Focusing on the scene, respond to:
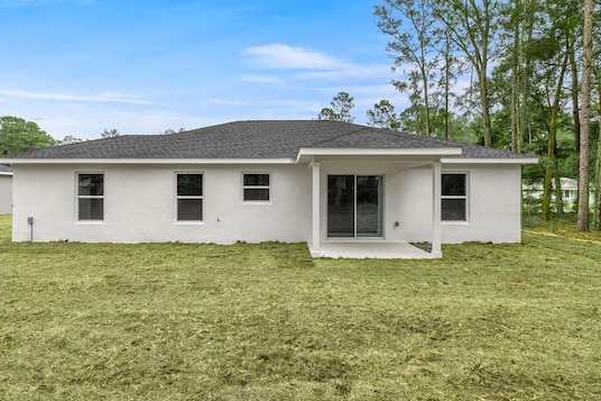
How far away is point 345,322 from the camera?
418 centimetres

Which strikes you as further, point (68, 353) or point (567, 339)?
point (567, 339)

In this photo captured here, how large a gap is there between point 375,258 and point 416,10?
55.8ft

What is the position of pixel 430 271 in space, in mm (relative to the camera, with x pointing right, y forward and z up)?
(2511, 6910, -1383)

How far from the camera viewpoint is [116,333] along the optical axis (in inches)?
146

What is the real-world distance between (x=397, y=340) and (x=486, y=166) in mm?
8320

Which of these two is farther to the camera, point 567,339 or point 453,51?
point 453,51

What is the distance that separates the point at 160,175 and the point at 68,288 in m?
5.00

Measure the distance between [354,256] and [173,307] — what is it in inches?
181

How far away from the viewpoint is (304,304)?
15.7 feet

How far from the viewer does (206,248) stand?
911 centimetres

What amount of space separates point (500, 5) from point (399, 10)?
5.38 meters

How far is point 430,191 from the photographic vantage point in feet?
34.3

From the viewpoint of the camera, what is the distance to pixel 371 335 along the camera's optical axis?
3.85 m

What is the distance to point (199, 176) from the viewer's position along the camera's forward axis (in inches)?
394

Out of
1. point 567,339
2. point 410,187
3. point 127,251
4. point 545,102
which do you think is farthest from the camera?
point 545,102

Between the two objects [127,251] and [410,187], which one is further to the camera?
[410,187]

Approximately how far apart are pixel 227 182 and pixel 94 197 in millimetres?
3943

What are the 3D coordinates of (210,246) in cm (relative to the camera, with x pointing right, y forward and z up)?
(-255, 948, -129)

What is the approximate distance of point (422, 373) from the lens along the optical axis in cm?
306

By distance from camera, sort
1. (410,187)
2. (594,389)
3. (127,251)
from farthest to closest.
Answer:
(410,187) → (127,251) → (594,389)

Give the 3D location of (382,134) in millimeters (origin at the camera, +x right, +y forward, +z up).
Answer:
(2019, 8677, 1639)

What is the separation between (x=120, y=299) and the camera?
4.87 meters
